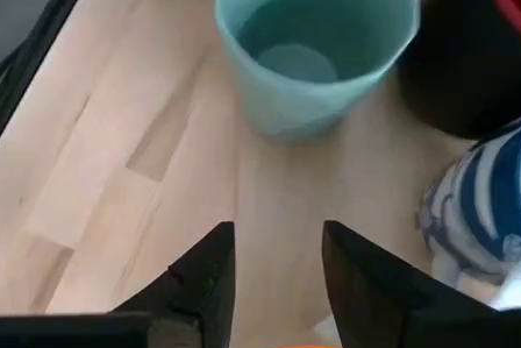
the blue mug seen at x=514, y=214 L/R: right
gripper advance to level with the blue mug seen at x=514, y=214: 2.7 centimetres
